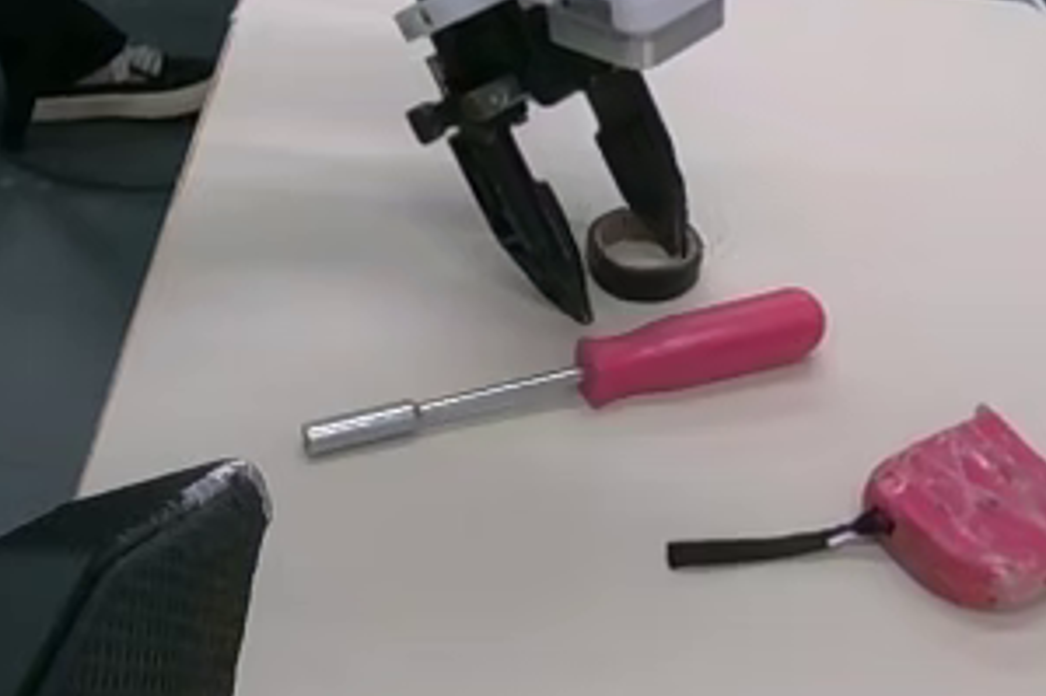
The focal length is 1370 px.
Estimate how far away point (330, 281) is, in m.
0.456
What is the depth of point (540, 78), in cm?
41.4
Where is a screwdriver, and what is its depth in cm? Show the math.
Pixel: (739, 337)
Edges: (304, 447), (823, 317)
Size in the image = √((823 − 304)² + (447 − 317)²) = 535 px
True size ≈ 16.8 cm
Depth = focal length × true size ÷ size in the image = 1370 × 16.8 ÷ 535 = 43.0 cm
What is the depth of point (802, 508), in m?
0.409
